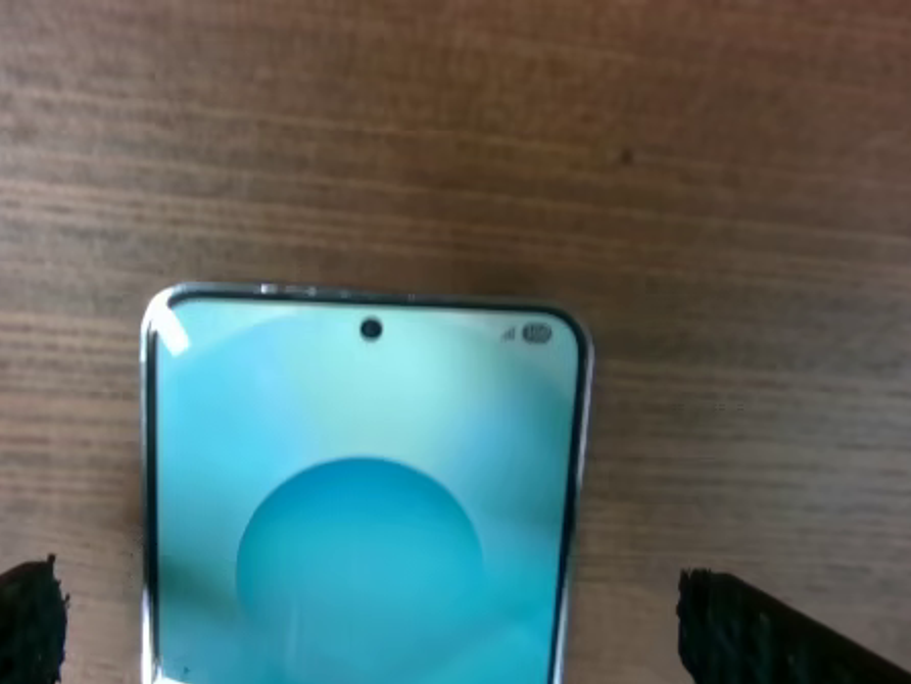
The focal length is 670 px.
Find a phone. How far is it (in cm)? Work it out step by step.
Pixel: (364, 417)
Edges: (146, 509), (574, 509)
Apparent size = 574 − 146 = 428 px
Actual size ≈ 7.3 cm
Depth = focal length × actual size ÷ apparent size = 670 × 7.3 ÷ 428 = 11.4 cm
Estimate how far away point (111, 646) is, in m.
0.121
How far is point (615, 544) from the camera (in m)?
0.124
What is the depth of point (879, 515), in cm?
12.7
